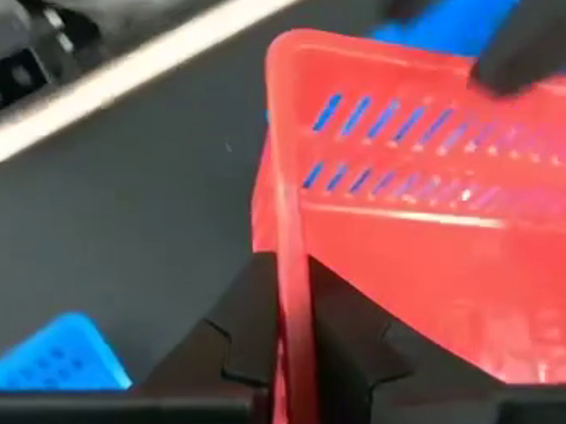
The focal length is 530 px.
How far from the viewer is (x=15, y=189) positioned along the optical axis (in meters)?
0.276

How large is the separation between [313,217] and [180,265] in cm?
12.2

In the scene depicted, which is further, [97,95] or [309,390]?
[97,95]

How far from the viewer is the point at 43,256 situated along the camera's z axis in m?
0.267

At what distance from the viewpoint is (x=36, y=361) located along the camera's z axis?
0.685 ft

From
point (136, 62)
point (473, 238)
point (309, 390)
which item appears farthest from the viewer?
point (136, 62)

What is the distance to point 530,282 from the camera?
0.191 metres

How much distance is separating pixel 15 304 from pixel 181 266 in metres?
0.084

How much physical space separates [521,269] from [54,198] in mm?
223

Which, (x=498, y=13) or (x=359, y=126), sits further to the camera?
(x=498, y=13)

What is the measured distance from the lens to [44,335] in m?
0.202

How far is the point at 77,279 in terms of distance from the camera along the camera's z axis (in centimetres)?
26.5

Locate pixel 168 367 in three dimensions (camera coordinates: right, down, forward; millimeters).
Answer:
(-14, 18, 63)

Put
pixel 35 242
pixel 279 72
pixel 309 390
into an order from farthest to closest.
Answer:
pixel 35 242 > pixel 279 72 > pixel 309 390

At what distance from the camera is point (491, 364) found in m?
0.177

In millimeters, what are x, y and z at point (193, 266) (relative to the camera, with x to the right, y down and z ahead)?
(-47, 28, 274)

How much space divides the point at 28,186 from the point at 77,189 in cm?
2.7

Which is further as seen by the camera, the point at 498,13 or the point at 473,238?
the point at 498,13

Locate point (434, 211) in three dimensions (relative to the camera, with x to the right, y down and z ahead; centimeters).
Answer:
(5.1, 0.0, 18.5)

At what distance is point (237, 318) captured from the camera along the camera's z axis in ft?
0.249

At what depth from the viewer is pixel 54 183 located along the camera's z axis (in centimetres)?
28.0

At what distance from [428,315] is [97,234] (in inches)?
6.91

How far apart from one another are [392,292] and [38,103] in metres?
0.224
